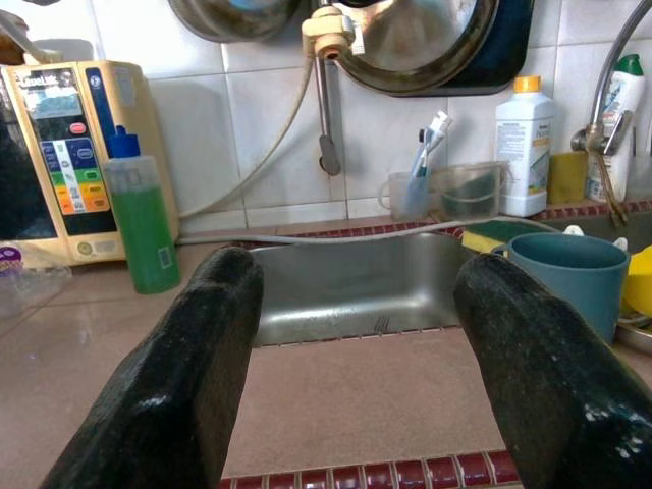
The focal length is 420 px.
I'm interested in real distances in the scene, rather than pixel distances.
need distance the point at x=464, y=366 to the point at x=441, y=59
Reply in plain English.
The distance separating the point at x=464, y=366 and the point at x=441, y=59 is roughly 482 mm.
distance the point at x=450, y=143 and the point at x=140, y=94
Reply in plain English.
The point at x=450, y=143 and the point at x=140, y=94 are 524 mm apart.
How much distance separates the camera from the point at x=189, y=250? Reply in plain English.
The camera is separated from the point at x=189, y=250 by 674 mm.
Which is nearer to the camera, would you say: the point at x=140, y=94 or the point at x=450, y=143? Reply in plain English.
From the camera's viewpoint, the closer of the point at x=140, y=94 and the point at x=450, y=143 is the point at x=140, y=94.
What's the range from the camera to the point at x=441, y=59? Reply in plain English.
The distance from the camera to the point at x=441, y=59 comes out to 626 mm.
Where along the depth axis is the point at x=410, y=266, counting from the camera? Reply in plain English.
The depth at the point at x=410, y=266 is 716 mm.
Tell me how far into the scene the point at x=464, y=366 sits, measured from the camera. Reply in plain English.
From the viewpoint of this photo, the point at x=464, y=366 is 343 mm away.
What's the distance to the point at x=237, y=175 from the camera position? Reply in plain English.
The estimated depth of the point at x=237, y=175 from the camera is 742 mm.
